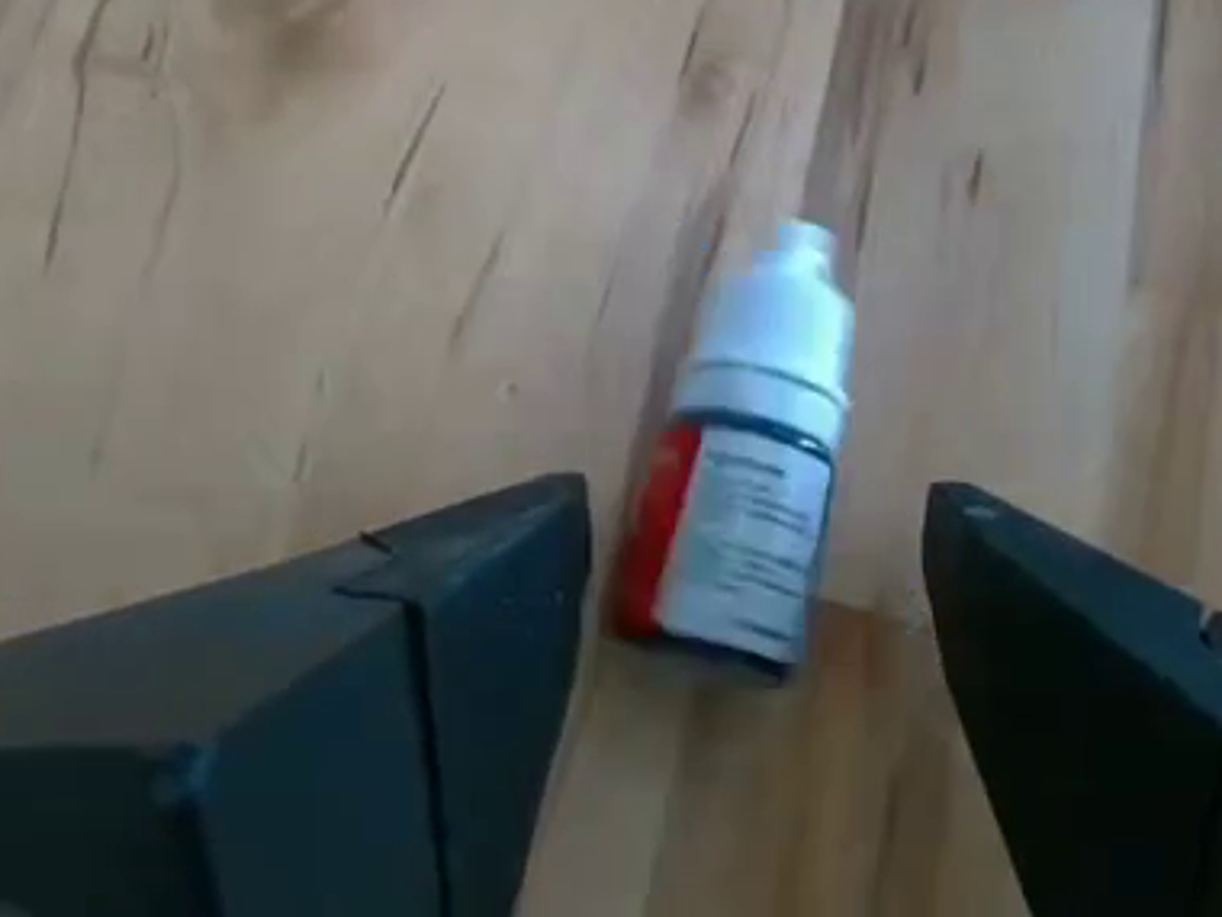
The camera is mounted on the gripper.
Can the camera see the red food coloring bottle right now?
yes
